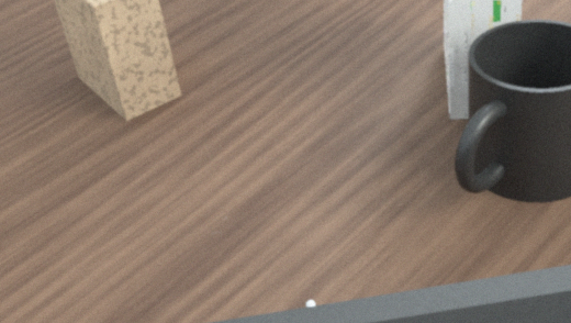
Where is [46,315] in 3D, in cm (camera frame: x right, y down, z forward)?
(-12.7, 8.2, 46.3)

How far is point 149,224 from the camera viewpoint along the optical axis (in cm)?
51.1

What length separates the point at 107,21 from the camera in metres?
0.557

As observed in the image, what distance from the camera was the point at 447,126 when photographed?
0.549 meters

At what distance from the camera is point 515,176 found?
1.560ft

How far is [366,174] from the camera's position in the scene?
1.713 ft

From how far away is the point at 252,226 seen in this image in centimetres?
49.8

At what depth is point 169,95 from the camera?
24.06 inches

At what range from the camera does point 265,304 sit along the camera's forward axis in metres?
0.448

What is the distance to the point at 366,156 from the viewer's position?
0.536 m

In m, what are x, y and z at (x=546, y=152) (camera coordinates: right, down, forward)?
(0.141, -0.005, 0.460)
